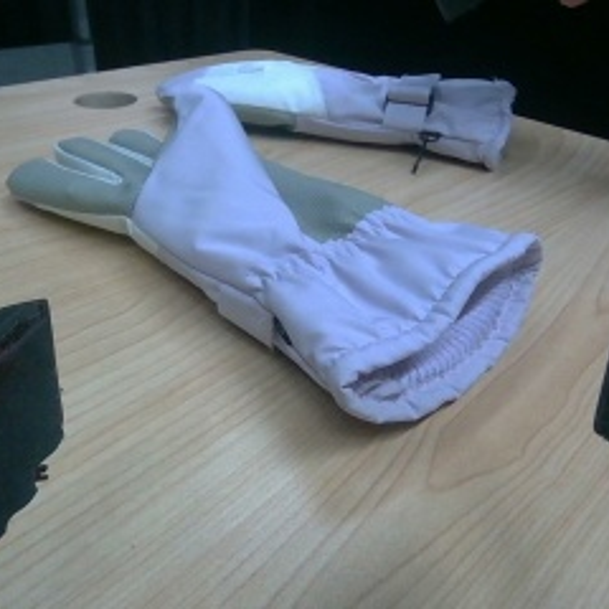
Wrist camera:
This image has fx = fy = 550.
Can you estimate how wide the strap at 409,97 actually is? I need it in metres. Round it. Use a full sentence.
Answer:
The breadth of the strap at 409,97 is about 0.03 m.
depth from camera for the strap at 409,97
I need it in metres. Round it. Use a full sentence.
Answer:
The distance between the lens and the strap at 409,97 is 0.35 m.
